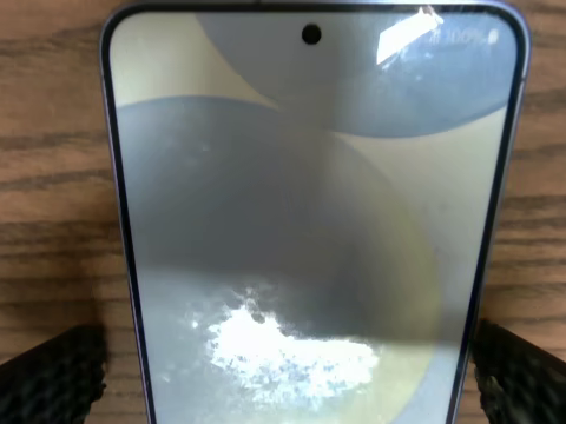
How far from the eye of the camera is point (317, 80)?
0.226ft

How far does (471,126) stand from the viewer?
0.236 feet

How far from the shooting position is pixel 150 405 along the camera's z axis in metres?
0.095

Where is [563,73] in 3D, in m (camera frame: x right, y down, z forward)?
(0.056, -0.027, 0.076)

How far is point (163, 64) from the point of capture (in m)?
0.068

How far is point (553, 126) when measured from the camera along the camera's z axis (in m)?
0.079

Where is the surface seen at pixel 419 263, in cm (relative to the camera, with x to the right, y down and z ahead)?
(2.9, 1.1, 8.2)

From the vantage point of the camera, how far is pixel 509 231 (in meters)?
0.087

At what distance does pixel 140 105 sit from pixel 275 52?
0.026 meters

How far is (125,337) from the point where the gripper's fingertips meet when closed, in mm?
38

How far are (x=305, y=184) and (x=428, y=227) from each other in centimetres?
2.7

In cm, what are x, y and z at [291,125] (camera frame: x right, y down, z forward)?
(0.2, -1.6, 7.2)

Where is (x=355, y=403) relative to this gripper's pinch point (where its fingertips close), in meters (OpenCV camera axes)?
(0.020, 0.014, 0.000)

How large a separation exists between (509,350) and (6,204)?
11.5cm

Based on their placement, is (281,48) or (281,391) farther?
(281,391)

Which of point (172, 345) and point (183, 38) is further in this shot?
point (172, 345)

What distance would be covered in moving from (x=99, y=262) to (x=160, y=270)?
0.060 feet

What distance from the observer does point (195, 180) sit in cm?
7.5

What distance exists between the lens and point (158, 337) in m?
0.087

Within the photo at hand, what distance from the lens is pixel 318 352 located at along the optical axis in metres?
0.090

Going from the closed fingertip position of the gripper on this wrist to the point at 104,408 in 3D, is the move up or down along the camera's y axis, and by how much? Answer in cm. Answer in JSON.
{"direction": "down", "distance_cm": 2.0}

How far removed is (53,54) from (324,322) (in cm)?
7.9

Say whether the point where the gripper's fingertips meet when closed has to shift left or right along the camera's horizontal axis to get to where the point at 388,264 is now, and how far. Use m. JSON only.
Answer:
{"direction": "right", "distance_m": 0.024}

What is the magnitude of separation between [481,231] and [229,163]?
0.054m
